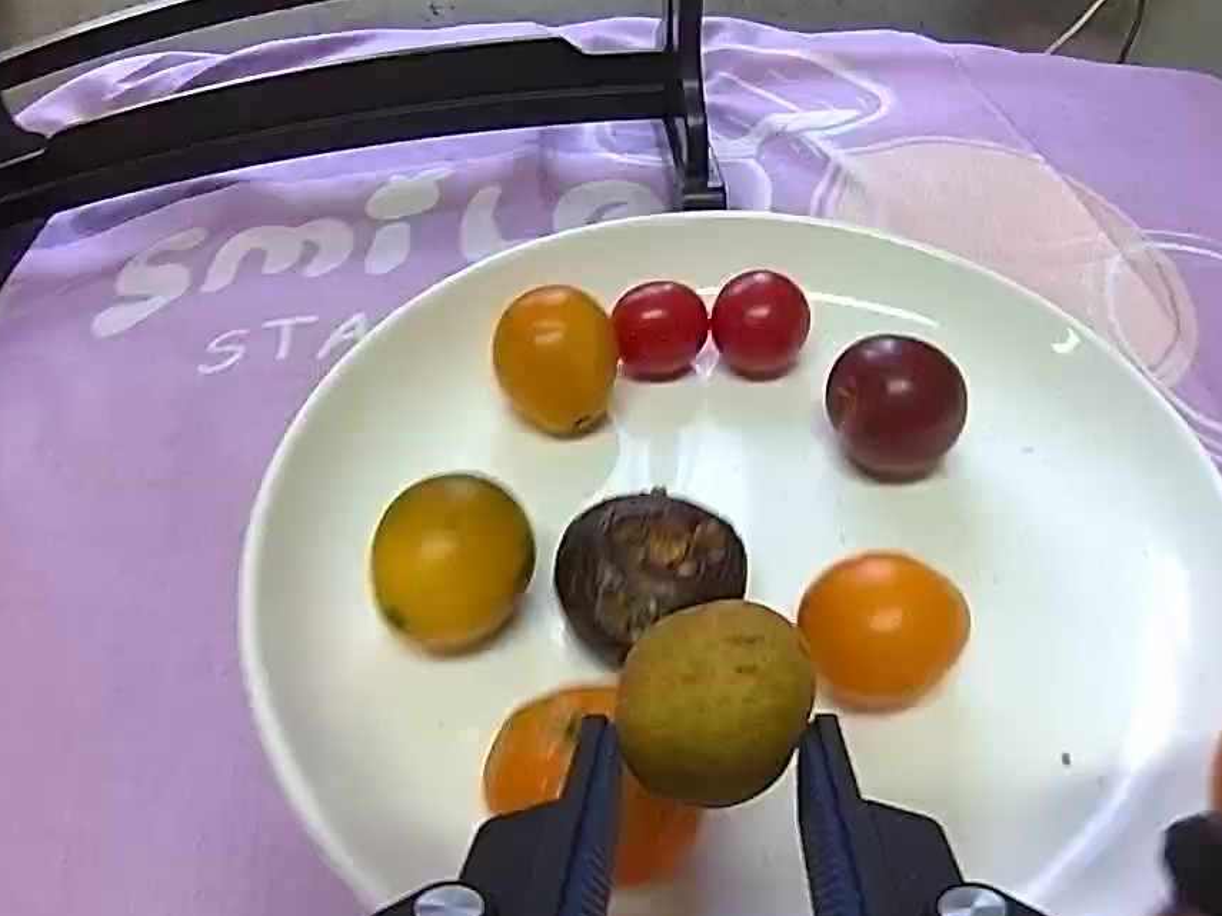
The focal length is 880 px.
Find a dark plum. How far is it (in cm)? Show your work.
Pixel: (895, 406)
Opposite edges: (896, 335), (896, 483)
Span in pixels = 483 - 335 = 148 px
True span ~ 4.1 cm
Depth = focal length * true span / span in pixels = 880 * 4.1 / 148 = 24.4 cm
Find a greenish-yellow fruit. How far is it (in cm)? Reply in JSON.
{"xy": [716, 703], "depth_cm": 11.1}
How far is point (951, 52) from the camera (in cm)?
43.8
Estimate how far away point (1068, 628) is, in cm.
21.8
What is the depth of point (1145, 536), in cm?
23.0
